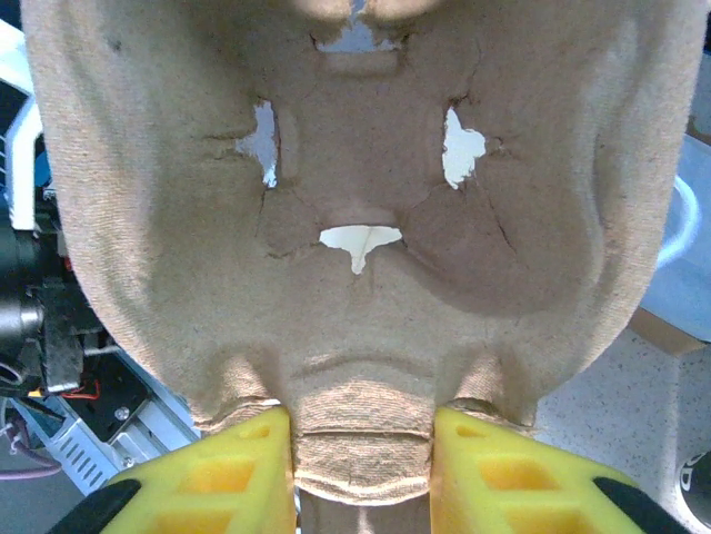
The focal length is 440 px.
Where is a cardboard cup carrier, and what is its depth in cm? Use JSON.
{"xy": [356, 167], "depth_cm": 11.1}
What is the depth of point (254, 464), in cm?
6.9
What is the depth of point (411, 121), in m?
0.11
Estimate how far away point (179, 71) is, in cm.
8.0
